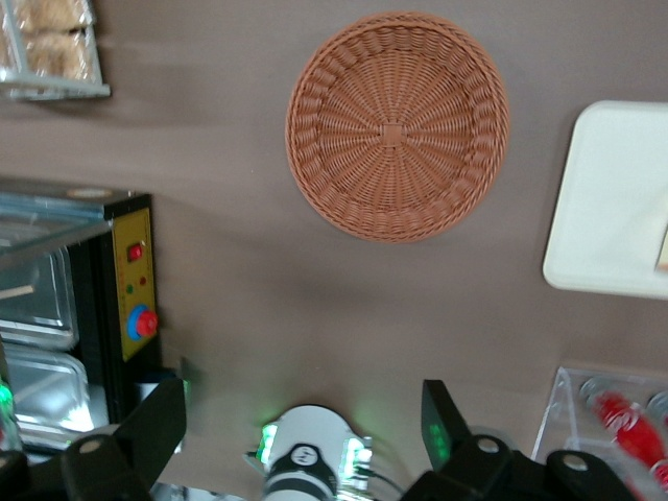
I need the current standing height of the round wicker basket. 0.060 metres
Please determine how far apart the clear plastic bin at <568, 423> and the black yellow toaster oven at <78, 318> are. 0.808 metres
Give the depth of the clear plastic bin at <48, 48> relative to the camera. 0.571 metres
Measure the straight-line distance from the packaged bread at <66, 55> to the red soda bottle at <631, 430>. 0.948 metres
